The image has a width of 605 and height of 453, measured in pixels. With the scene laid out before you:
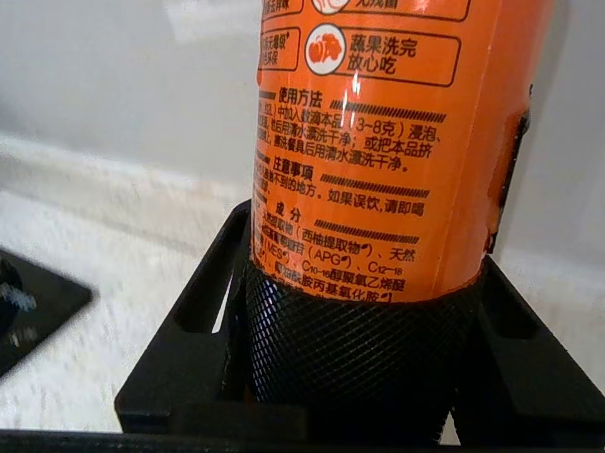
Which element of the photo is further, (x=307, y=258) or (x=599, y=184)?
(x=599, y=184)

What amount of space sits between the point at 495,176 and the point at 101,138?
0.891 ft

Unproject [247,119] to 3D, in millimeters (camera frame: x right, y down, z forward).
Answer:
(-29, -56, 213)

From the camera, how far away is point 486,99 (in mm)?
64

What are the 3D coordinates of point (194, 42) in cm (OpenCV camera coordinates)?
(-5.3, -9.1, 20.1)

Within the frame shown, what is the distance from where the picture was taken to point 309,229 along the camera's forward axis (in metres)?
0.073

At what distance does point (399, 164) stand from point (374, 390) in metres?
0.043

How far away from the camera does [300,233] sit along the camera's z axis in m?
0.074

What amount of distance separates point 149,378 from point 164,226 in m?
0.206

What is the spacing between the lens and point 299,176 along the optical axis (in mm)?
72

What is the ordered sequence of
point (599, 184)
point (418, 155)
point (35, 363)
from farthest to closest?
point (35, 363)
point (599, 184)
point (418, 155)

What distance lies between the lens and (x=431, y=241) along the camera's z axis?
70 mm

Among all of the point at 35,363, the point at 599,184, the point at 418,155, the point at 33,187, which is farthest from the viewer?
the point at 33,187

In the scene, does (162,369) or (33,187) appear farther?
(33,187)

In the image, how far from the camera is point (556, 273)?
0.167 metres

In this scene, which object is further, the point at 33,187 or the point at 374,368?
the point at 33,187

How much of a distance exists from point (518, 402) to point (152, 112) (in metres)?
0.232

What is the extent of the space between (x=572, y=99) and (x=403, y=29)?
0.113 meters

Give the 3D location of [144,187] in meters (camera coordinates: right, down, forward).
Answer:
(-0.101, -0.025, 0.261)

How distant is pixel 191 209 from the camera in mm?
248

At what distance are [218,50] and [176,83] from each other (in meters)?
0.036

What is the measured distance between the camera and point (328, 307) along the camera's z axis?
2.95 inches

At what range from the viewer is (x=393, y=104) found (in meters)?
0.063
